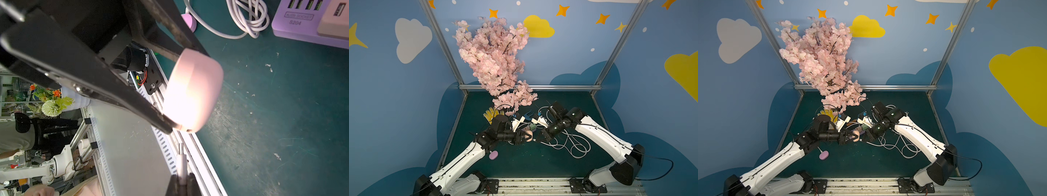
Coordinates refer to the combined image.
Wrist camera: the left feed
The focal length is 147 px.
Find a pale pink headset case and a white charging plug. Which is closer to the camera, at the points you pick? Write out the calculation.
Pale pink headset case: pixel (193, 91), depth ≈ 7.0 cm
White charging plug: pixel (181, 159), depth ≈ 9.4 cm
Comparison: 7.0 < 9.4
Closer: pale pink headset case
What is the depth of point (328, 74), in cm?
21.3
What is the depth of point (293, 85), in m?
0.238
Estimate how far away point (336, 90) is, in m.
0.208
